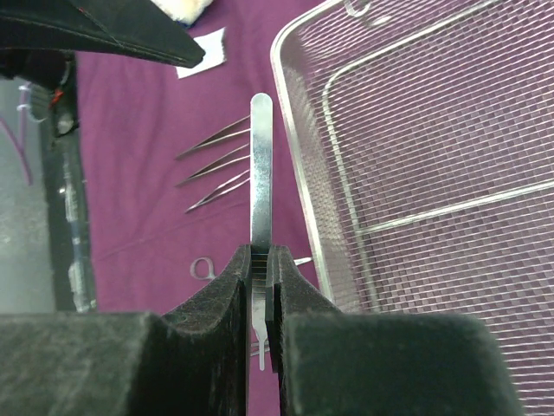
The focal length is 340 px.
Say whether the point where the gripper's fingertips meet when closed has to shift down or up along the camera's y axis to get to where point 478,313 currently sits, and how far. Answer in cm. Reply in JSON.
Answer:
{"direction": "down", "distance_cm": 5.8}

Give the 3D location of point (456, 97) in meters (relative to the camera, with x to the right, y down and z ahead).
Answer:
(0.142, -0.090, 0.270)

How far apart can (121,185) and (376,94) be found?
0.329 m

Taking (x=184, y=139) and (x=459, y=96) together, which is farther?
(x=184, y=139)

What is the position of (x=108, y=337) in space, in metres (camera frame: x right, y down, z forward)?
(-0.016, 0.012, 0.033)

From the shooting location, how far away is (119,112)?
0.455m

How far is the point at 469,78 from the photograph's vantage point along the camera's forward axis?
0.267m

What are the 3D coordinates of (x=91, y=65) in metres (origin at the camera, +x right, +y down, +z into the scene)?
(-0.272, -0.209, 0.490)

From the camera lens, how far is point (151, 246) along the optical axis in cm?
40.6

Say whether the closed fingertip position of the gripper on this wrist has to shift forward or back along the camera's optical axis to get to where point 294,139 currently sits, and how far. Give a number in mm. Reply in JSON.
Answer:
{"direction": "forward", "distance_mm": 108}

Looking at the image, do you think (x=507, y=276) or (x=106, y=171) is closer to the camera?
(x=507, y=276)

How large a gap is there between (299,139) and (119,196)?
287mm

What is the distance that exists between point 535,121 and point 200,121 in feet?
1.029

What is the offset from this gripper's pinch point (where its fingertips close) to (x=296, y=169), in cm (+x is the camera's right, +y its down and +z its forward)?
(2.0, -4.8, 10.3)

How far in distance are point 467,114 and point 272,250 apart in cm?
21.9

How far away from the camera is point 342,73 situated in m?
0.316

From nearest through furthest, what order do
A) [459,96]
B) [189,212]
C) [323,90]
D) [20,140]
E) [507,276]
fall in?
1. [507,276]
2. [459,96]
3. [323,90]
4. [189,212]
5. [20,140]

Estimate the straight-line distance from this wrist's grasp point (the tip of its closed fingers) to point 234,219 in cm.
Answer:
21.1

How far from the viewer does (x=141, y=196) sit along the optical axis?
42.1 centimetres

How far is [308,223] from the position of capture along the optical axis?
0.246 meters

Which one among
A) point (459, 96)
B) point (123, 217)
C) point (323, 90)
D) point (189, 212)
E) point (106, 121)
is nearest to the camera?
point (459, 96)

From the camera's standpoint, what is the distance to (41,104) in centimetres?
54.5

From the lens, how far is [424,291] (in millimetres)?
267

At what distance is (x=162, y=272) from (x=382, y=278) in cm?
24.8

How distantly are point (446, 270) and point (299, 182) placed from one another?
0.437ft

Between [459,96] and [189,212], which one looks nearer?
[459,96]

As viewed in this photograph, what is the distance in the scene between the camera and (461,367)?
0.031 metres
